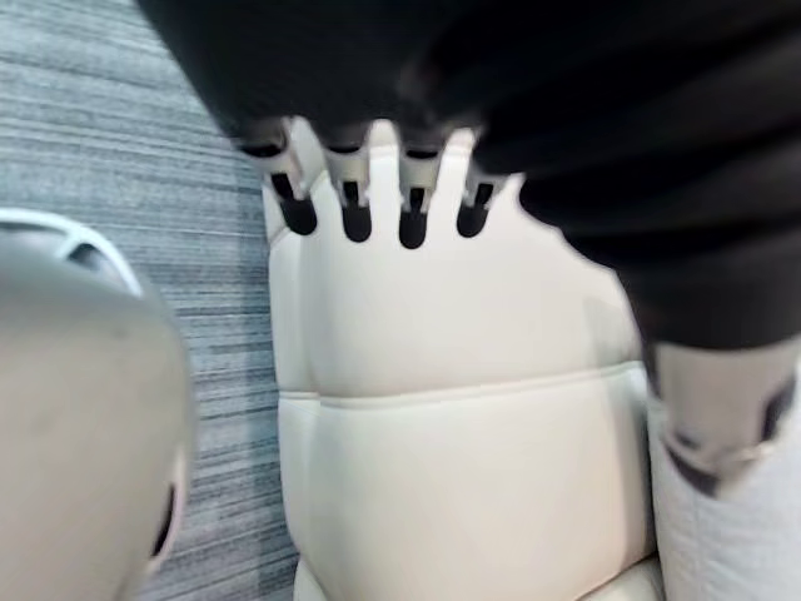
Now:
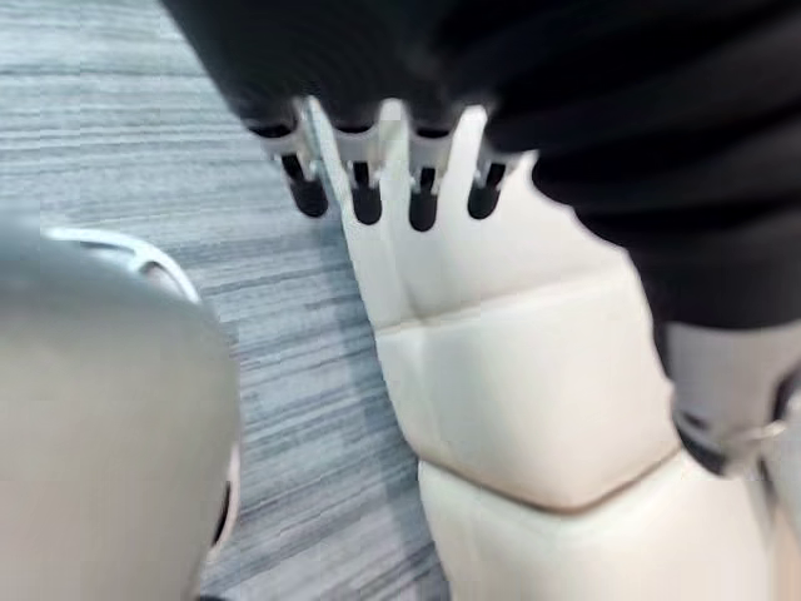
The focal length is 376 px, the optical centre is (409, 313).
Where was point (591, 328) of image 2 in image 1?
[485, 449]
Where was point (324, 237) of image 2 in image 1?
[250, 276]
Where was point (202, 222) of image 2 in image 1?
[108, 237]
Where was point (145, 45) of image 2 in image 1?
[92, 46]
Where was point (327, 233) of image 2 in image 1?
[257, 271]
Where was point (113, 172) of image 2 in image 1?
[16, 168]
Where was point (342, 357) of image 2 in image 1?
[244, 411]
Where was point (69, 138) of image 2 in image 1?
out of view
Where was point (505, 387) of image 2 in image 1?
[371, 508]
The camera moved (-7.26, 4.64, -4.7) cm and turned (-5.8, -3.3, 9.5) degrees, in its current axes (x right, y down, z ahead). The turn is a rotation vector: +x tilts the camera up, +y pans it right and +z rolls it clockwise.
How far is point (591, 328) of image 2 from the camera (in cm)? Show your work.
Match in image 1: (485, 449)
Lens distortion: small
With the camera's turn undone = (485, 449) rotated by (5.8, 3.3, -9.5) degrees = (523, 393)
Disparity in x = 523 - 591 = -68 px
Pixels from centre = 523 - 409 = 114 px
Depth = (focal length * move right - pixels from centre * move ahead) / disparity = (376 * (-7.26) - 114 * (-4.7)) / (-68) = (-2729.76 - (-535.8)) / (-68) = -2193.96 / (-68) = 32.3 cm
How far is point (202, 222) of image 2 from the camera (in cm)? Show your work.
Match in image 1: (108, 237)
Lens distortion: small
With the camera's turn undone = (108, 237) rotated by (5.8, 3.3, -9.5) degrees = (126, 249)
Disparity in x = 126 - 202 = -76 px
Pixels from centre = 126 - 409 = -283 px
Depth = (focal length * move right - pixels from centre * move ahead) / disparity = (376 * (-7.26) - (-283) * (-4.7)) / (-76) = (-2729.76 - 1330.1) / (-76) = -4059.86 / (-76) = 53.4 cm
